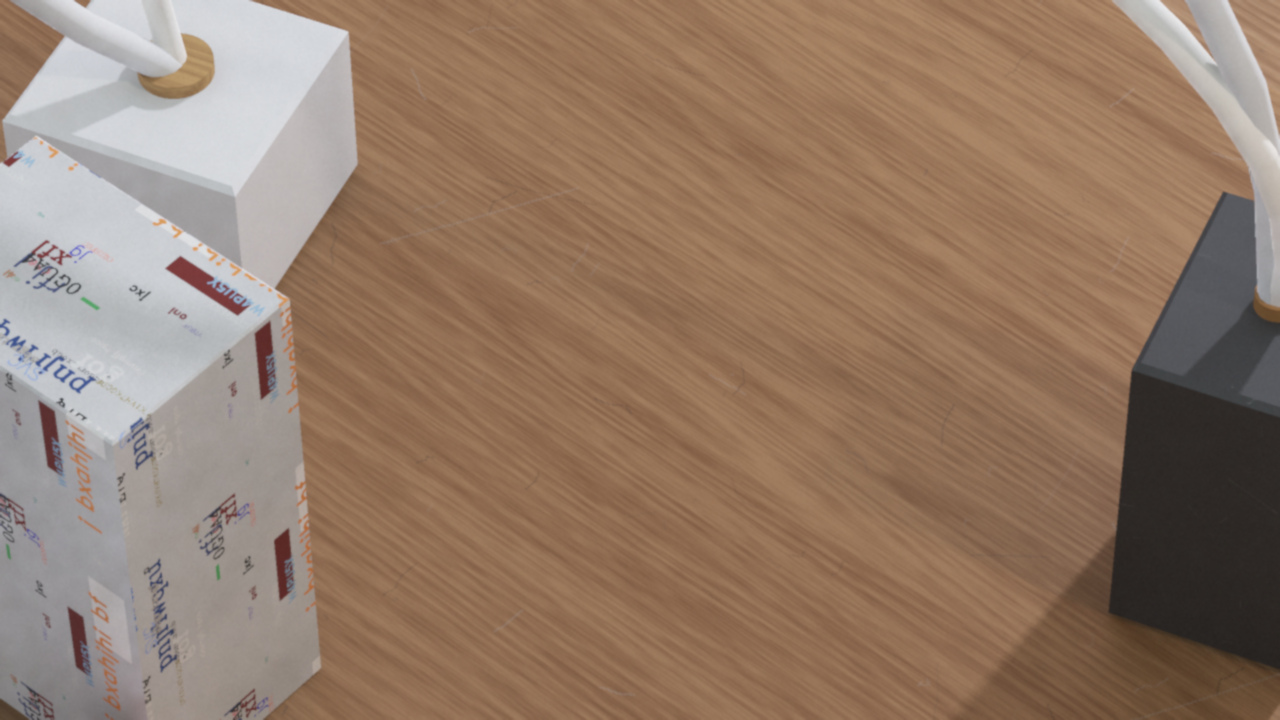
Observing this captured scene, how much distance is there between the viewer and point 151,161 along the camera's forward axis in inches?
62.65

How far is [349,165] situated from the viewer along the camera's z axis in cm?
166.9

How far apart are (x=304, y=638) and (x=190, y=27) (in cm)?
22.0

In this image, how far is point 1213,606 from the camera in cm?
152.6

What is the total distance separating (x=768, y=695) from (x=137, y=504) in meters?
0.222

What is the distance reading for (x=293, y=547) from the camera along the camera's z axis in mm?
1489

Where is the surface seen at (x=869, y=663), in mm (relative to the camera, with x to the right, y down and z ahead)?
(68, 90, 1539)

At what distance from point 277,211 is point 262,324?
21.1 cm

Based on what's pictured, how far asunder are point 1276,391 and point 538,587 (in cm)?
24.0

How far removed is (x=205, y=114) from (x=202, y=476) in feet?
0.679

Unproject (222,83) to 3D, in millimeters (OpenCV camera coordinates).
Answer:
(-130, -86, 1613)

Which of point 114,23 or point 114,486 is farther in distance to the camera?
point 114,23

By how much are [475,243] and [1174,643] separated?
268 millimetres

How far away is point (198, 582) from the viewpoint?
4.775 ft

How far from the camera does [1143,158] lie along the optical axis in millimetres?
1677

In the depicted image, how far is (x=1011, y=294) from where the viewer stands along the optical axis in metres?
1.638

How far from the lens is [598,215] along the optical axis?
1662 millimetres

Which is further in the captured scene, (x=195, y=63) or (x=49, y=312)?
(x=195, y=63)

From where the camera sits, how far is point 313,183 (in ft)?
5.391

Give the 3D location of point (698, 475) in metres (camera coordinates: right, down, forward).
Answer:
(0.018, 0.035, 1.589)

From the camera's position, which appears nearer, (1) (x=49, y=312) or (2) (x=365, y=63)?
(1) (x=49, y=312)
